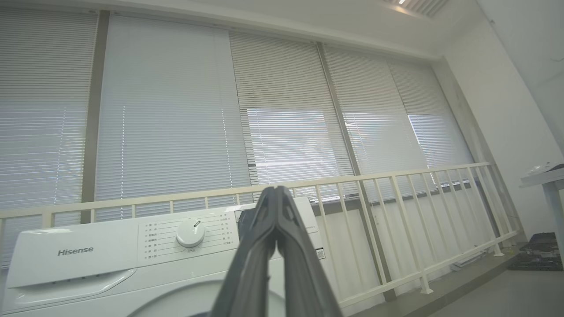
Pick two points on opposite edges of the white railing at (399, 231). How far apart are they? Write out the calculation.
Physical size ≈ 76.2 cm
Endpoints: (392, 172), (406, 283)
Size in the image = sqrt((406 - 392)^2 + (283 - 172)^2) = 112 px
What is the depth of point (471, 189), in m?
1.992
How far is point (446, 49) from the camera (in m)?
2.309
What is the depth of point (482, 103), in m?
2.097
